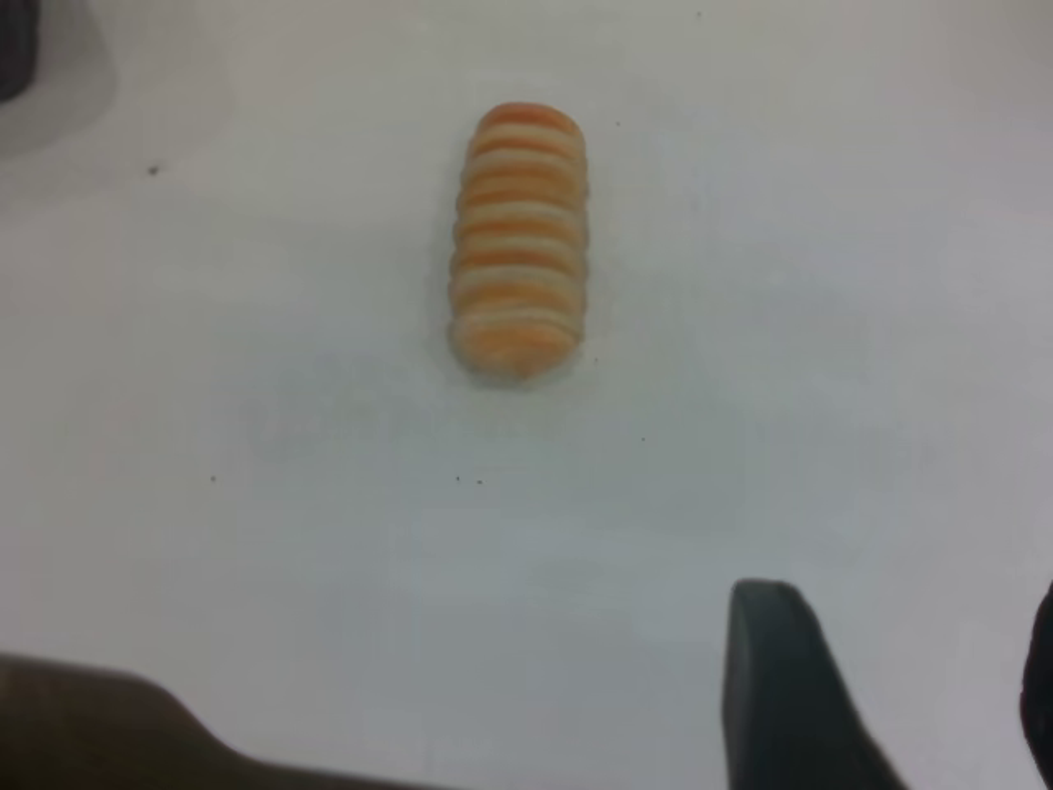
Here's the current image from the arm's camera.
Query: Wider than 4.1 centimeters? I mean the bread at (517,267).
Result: Yes
